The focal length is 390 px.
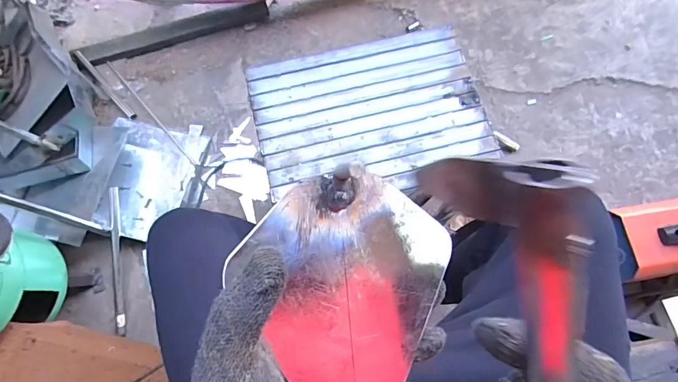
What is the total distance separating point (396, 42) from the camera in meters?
0.636

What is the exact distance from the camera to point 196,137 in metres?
1.016

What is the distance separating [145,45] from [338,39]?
530 millimetres

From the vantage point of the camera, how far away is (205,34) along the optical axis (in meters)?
1.106

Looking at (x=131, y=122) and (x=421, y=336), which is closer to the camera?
(x=421, y=336)

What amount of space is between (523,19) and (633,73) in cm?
32.8

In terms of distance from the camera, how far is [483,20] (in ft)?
3.595

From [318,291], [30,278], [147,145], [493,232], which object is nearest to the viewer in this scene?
[318,291]

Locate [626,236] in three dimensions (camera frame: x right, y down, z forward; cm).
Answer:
(54.0, 8.7, 71.8)

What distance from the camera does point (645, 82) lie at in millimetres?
1034

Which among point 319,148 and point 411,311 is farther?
point 319,148

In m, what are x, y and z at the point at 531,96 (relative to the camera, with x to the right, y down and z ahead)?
(0.518, -0.253, 1.037)

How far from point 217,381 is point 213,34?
3.685ft

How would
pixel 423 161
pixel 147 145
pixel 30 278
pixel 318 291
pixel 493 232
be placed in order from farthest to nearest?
pixel 147 145
pixel 30 278
pixel 423 161
pixel 493 232
pixel 318 291

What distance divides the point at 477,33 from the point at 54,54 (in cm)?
106.5

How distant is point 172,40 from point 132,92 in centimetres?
18.0

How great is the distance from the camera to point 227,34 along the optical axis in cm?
111.2

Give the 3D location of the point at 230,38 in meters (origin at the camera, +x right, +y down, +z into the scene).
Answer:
(-0.307, -0.431, 1.109)

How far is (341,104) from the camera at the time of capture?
598 mm

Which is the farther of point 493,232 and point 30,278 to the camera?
point 30,278

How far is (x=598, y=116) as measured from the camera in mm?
1026

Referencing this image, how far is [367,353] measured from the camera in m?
0.217

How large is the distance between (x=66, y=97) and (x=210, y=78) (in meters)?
0.334
